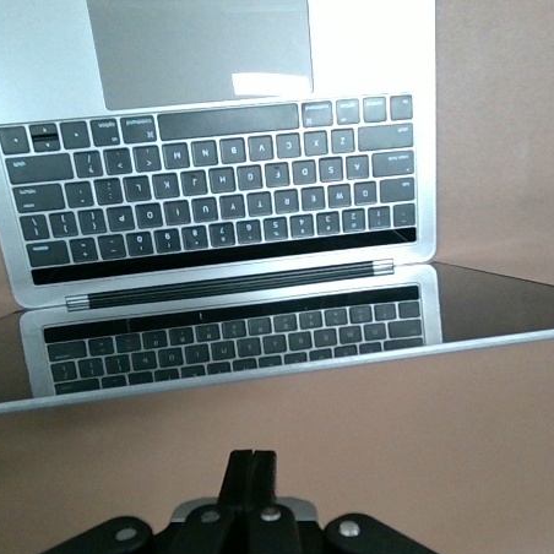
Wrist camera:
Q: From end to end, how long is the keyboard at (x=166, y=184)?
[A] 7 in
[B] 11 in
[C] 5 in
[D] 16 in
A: B
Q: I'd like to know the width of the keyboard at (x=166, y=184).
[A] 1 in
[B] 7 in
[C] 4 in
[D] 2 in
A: C
